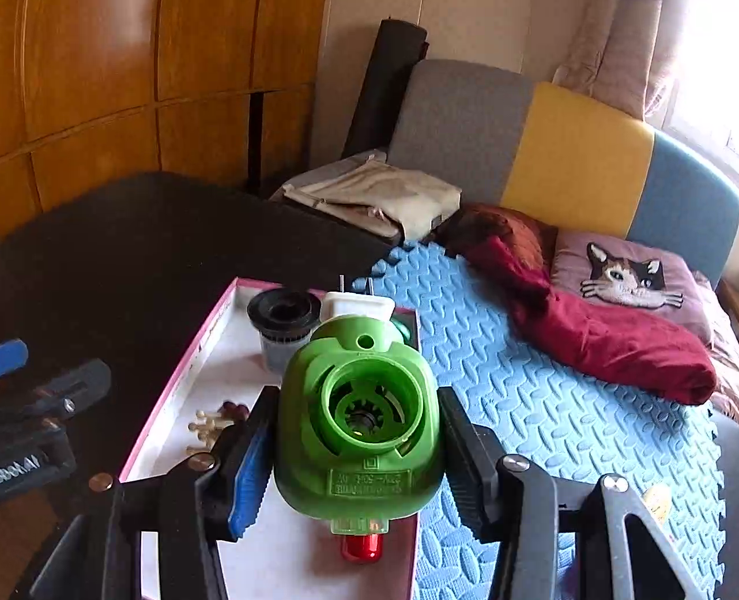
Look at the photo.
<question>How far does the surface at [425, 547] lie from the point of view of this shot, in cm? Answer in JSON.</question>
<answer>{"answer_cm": 19.5}</answer>
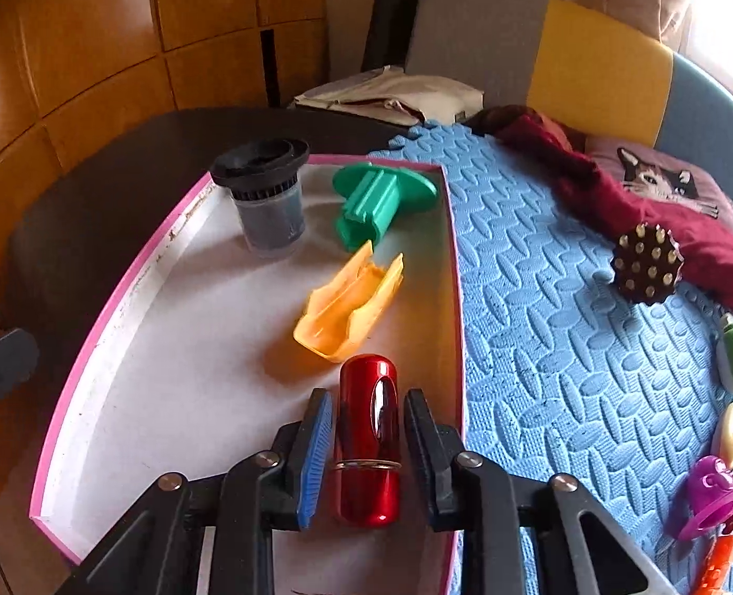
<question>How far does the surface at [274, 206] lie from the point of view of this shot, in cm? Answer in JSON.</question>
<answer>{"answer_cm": 17.3}</answer>
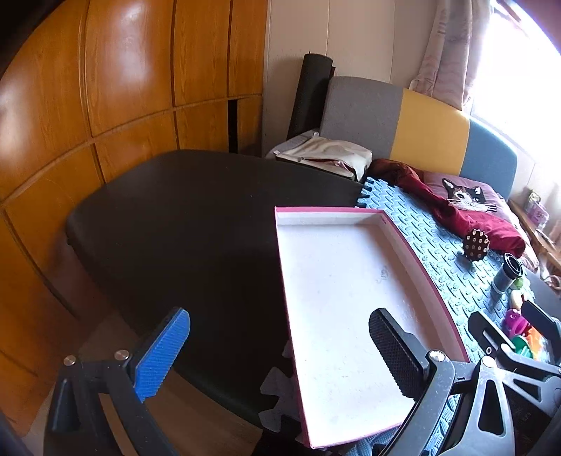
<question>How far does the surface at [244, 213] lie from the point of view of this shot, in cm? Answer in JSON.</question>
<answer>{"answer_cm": 38.0}</answer>
